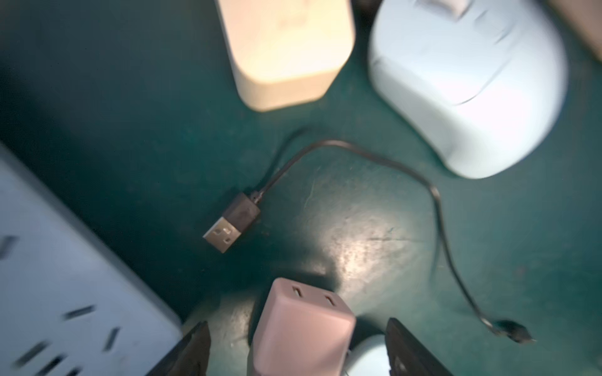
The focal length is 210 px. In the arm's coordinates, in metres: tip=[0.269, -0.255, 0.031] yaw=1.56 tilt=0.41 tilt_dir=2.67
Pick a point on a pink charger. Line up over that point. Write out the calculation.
Pink charger: at (306, 325)
Going straight down, the gripper lands at: (297, 323)
Gap right in the picture ~ 0.002 m
Gap up in the picture ~ 0.002 m
Picture right, in the arm's axes = (cos(yaw), sin(yaw)) = (cos(1.56), sin(1.56)) = (0.011, 1.000)
Picture up, in the arm's axes = (-sin(yaw), cos(yaw)) = (-1.000, 0.011)
Move = gap right * picture right + gap up * picture up = 0.002 * (0.011, 1.000) + 0.002 * (-1.000, 0.011) = (-0.002, 0.002) m
Goal = tip + move = (0.269, -0.255) + (-0.002, 0.002) = (0.267, -0.253) m
Distance to move = sqrt((-0.002)**2 + 0.002**2) = 0.003 m
Lined up already (within 0.02 m)? 0.003 < 0.02, so yes
